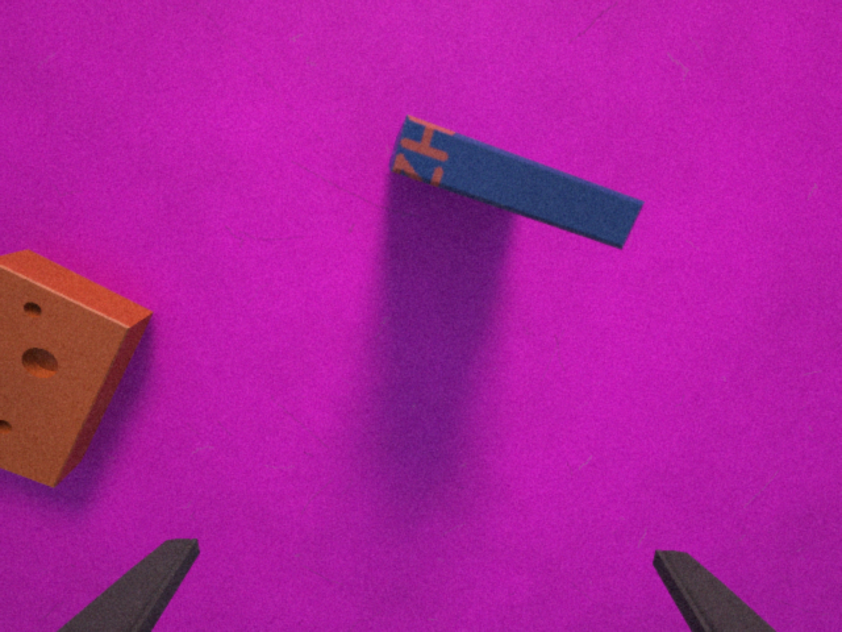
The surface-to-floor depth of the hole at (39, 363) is 0.2 inches.
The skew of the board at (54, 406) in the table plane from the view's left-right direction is 57 degrees.
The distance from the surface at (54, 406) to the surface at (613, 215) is 6.8 inches.
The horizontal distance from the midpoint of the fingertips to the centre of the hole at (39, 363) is 4.7 inches.
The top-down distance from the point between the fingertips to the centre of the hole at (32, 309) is 4.7 inches.
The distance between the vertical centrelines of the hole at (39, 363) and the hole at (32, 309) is 0.7 inches.
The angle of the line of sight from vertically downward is 21 degrees.
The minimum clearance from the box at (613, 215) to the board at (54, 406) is 3.7 inches.
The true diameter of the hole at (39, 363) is 0.4 inches.
